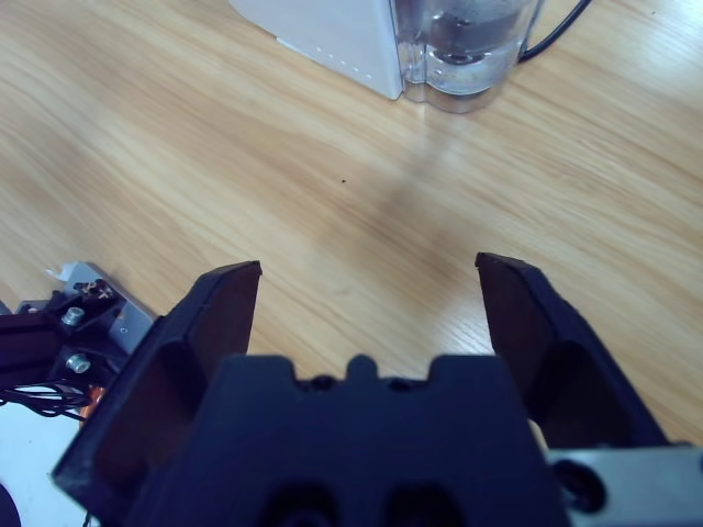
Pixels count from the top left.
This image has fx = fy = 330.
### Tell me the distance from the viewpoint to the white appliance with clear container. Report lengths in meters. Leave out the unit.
0.193

